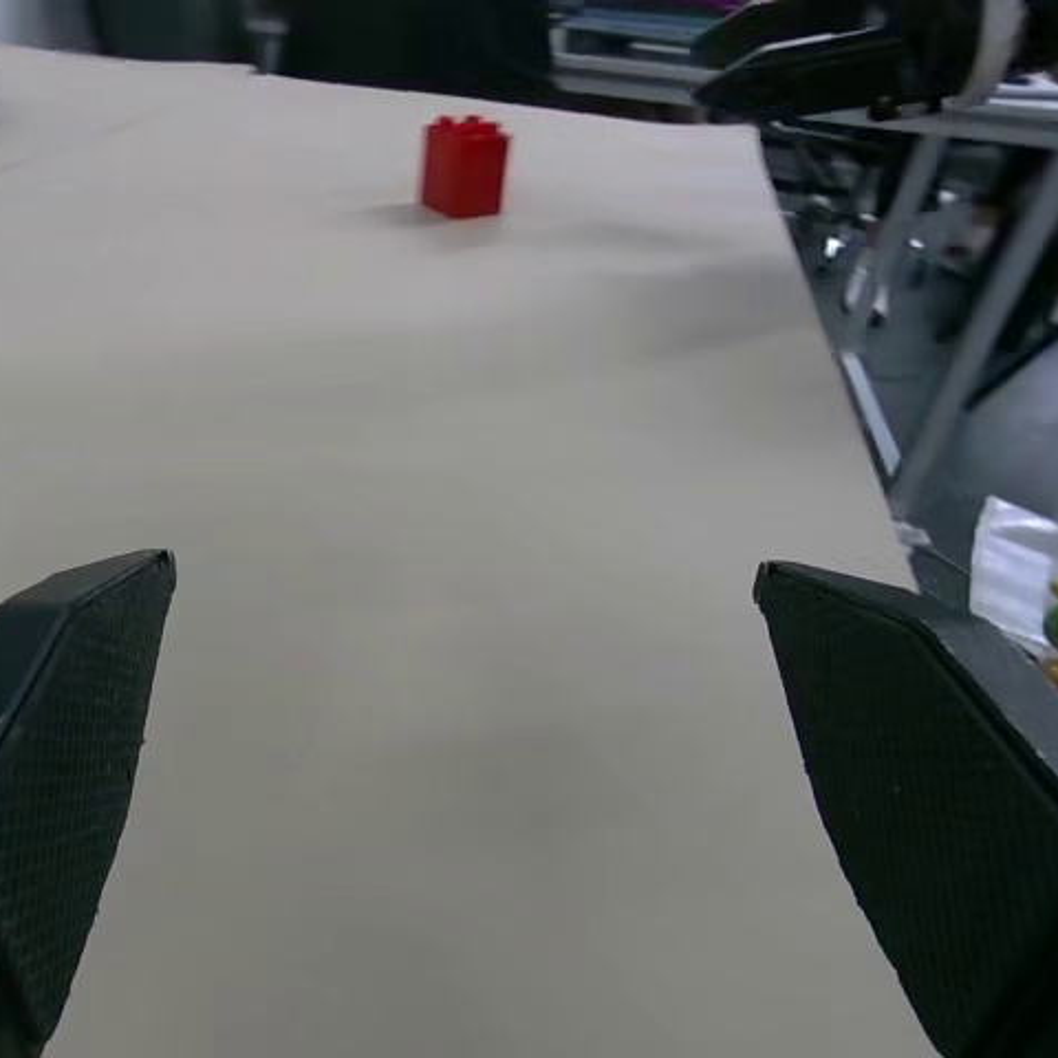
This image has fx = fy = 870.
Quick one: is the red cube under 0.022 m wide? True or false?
false
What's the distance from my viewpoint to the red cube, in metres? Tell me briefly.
Somewhere near 0.416 m.
